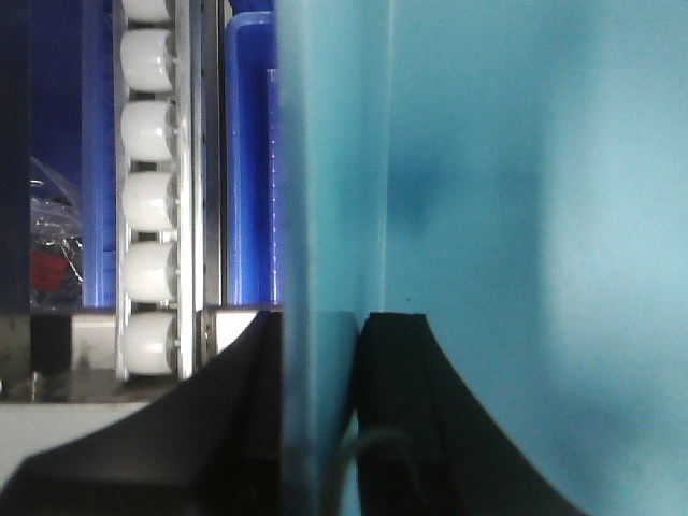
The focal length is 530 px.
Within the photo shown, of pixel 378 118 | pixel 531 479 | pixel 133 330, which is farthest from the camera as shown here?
pixel 133 330

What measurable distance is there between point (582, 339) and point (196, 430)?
0.162 meters

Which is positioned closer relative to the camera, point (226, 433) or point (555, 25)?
point (226, 433)

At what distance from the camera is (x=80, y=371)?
0.930 feet

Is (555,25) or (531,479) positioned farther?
(555,25)

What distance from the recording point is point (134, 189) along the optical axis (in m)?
0.269

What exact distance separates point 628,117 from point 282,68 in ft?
0.452

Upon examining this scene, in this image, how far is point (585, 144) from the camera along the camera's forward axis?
189 millimetres

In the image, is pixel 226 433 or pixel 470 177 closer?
pixel 226 433

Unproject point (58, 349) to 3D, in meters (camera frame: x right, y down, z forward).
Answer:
(-0.144, 0.062, 0.283)

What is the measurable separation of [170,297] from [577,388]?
0.187m

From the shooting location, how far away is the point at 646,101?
0.188m

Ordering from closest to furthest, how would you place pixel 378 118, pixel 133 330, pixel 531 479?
pixel 531 479, pixel 378 118, pixel 133 330

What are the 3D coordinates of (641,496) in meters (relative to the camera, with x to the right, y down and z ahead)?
(0.111, 0.094, 0.190)

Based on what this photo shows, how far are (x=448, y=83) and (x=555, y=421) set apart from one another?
0.423ft

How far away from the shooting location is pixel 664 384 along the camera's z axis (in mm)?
189

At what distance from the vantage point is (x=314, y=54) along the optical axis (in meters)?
0.104

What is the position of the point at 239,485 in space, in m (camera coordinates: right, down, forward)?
(-0.012, 0.034, 0.072)

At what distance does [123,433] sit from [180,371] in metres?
0.207

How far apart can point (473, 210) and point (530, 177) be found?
23 millimetres

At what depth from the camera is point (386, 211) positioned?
20.2 cm

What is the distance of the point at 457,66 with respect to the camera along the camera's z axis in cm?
19.1

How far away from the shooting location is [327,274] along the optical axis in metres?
0.107
